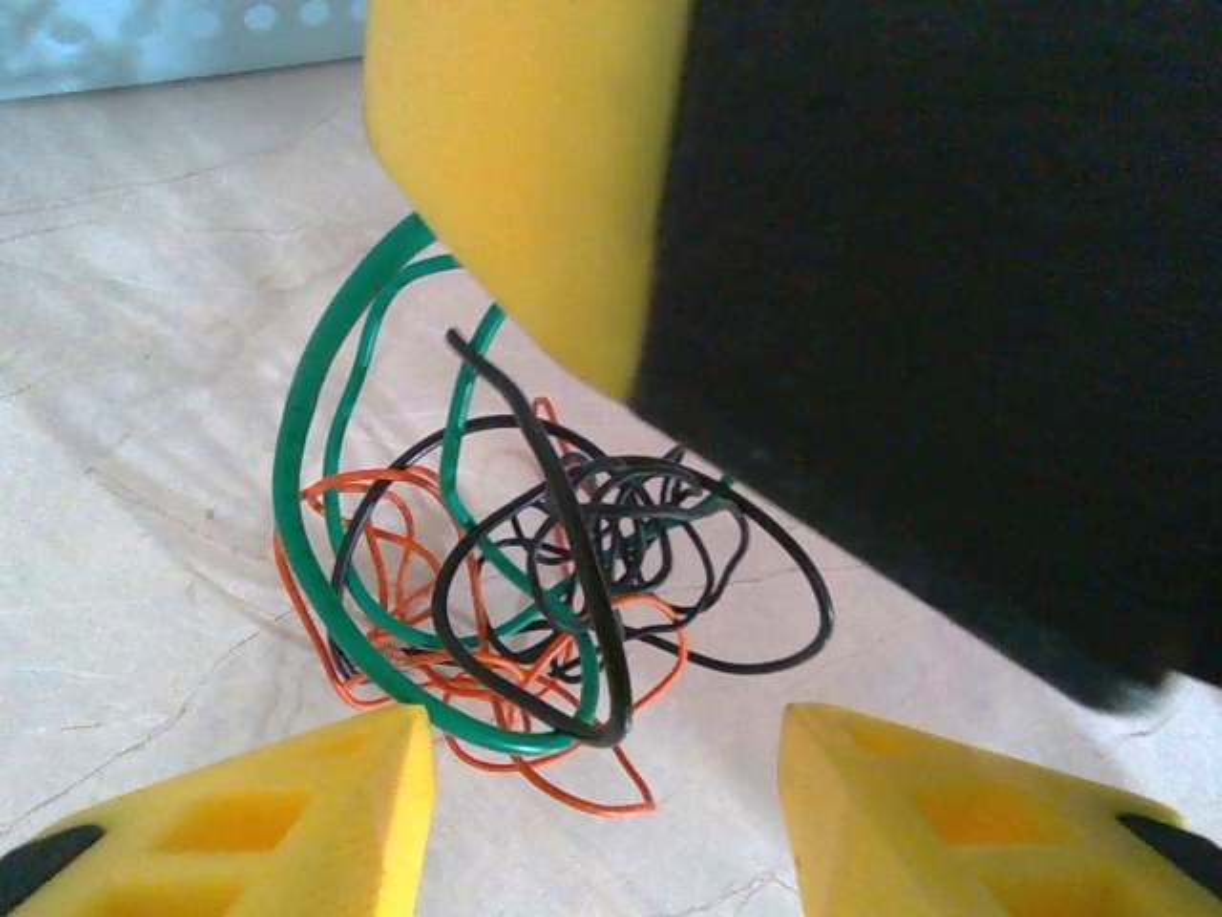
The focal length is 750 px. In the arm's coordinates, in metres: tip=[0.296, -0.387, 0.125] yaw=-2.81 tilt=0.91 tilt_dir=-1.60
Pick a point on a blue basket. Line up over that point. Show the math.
Blue basket: at (62, 46)
Spot straight below the gripper: (606, 744)
Offset right in the image ≈ -0.104 m
Offset up in the image ≈ 0.154 m
Image right, in the arm's axes = (cos(yaw), sin(yaw)) = (cos(-2.81), sin(-2.81)) = (-0.946, -0.326)
Image up, in the arm's axes = (-sin(yaw), cos(yaw)) = (0.326, -0.946)
Move = offset right × image right + offset up × image up = -0.104 × (-0.946, -0.326) + 0.154 × (0.326, -0.946) = (0.149, -0.112) m
Goal = tip + move = (0.296, -0.387) + (0.149, -0.112) = (0.445, -0.499) m
Distance to move = √(0.149² + (-0.112)²) = 0.186 m
Lined up before the move (within 0.02 m)? 0.186 ≥ 0.02, so no
